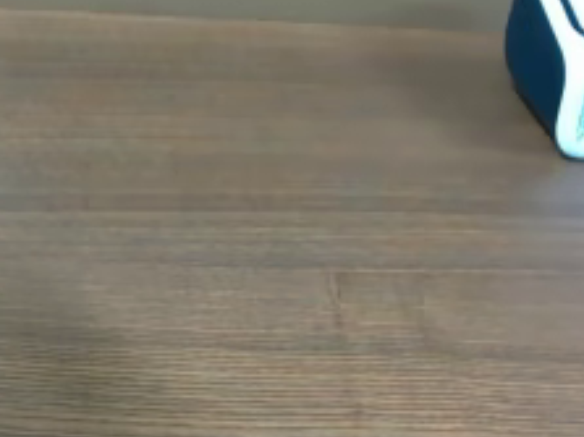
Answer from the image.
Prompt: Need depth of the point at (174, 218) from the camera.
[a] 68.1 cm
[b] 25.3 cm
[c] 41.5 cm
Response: c

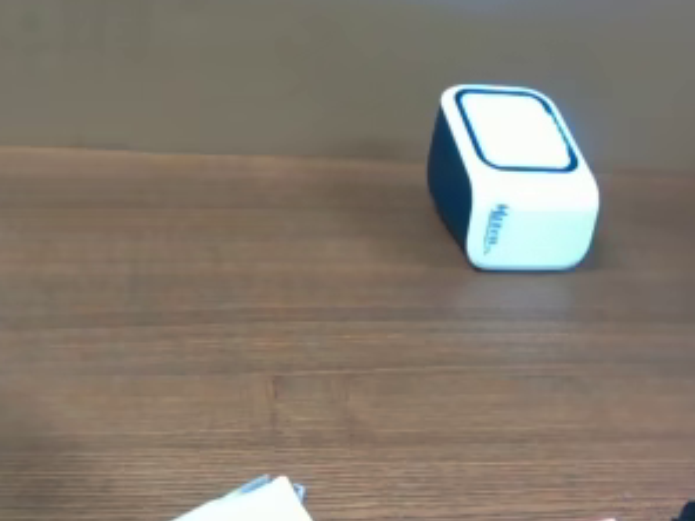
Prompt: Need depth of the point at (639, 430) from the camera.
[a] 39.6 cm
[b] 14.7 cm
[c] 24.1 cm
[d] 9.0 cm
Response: a

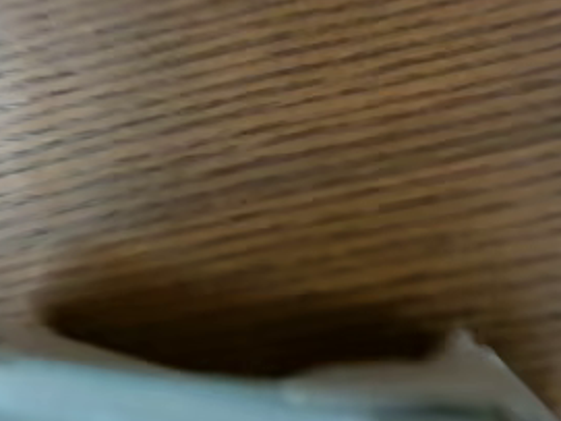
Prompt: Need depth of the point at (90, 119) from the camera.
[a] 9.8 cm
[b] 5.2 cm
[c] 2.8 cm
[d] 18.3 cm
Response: a

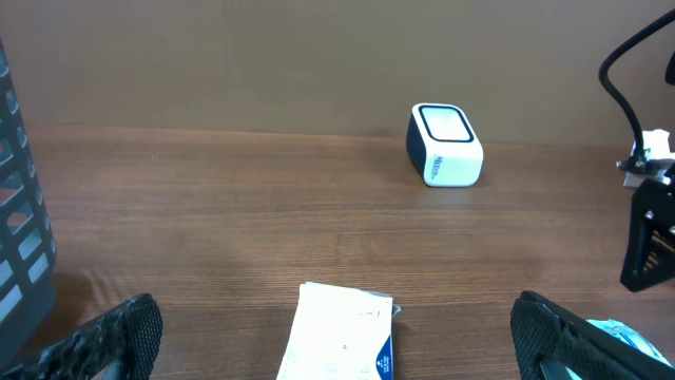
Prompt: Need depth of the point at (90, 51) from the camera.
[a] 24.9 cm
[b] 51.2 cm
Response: b

